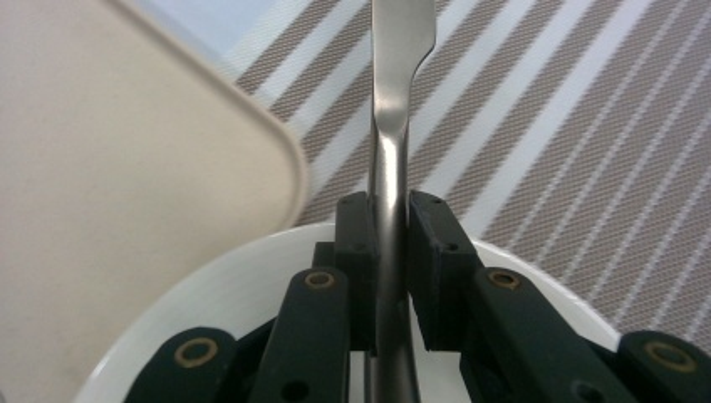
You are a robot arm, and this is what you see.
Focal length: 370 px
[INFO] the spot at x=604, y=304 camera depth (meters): 0.15
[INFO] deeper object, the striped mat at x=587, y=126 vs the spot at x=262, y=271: striped mat at x=587, y=126
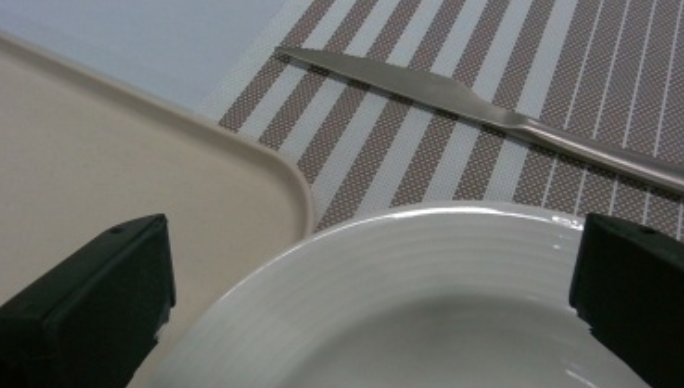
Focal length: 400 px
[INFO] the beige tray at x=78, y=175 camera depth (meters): 0.18
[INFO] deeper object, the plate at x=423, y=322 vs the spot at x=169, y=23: spot at x=169, y=23
